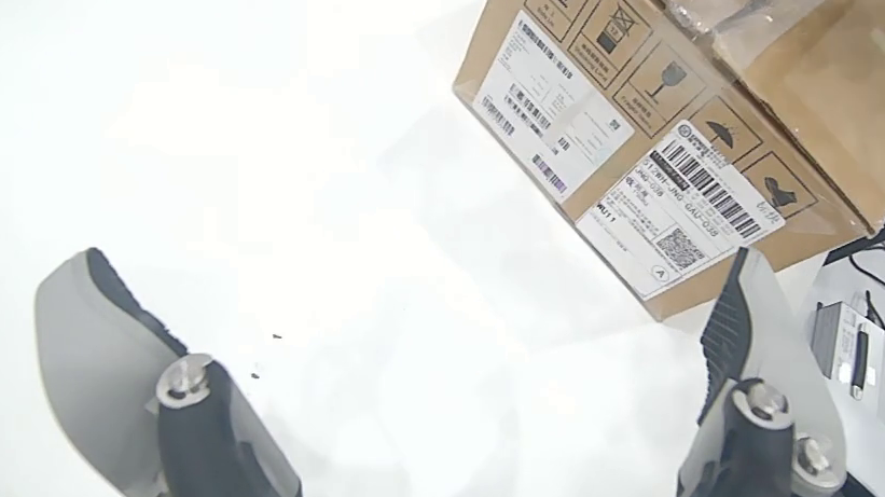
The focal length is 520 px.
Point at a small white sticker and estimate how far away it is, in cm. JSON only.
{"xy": [679, 210], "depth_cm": 30.4}
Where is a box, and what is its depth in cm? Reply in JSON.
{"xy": [689, 127], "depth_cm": 27.3}
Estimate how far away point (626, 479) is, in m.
0.309
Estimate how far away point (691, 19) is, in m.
0.246
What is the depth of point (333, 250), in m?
0.313
